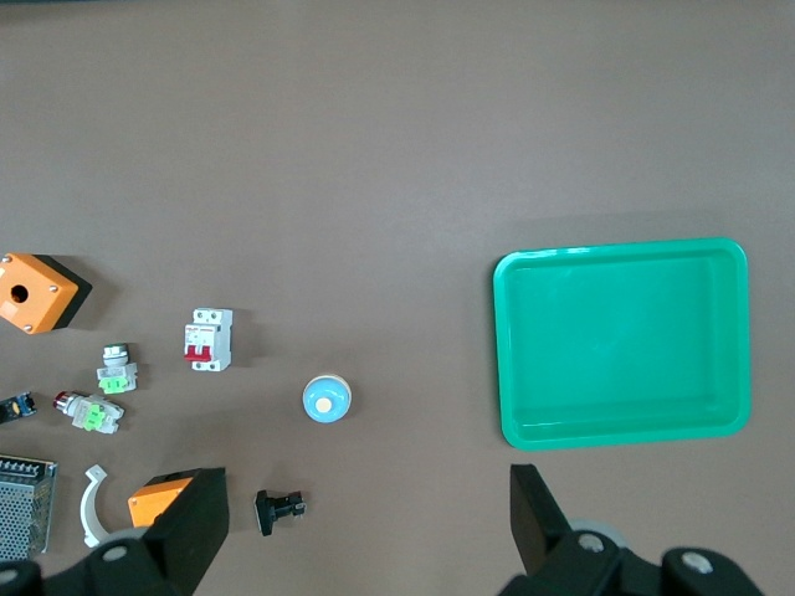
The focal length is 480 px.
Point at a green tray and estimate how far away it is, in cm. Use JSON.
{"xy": [622, 338], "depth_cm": 65.4}
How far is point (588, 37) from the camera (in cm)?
62.8
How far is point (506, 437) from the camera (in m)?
0.635
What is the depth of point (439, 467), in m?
0.666
